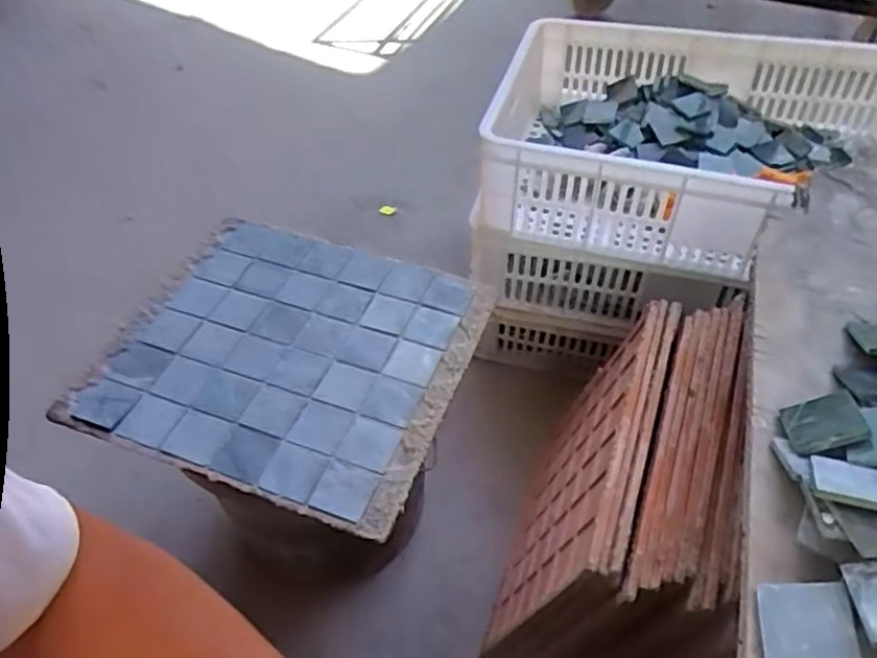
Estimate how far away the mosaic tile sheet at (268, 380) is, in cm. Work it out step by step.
Edge pixels: (121, 326), (430, 445)
Real size ~ 35.1 cm
Apparent size = sqrt((430 - 121)**2 + (445 - 326)**2) = 331 px
Focal length ~ 680 px
Distance from the camera = focal length * real size / apparent size = 680 * 35.1 / 331 = 72.1 cm
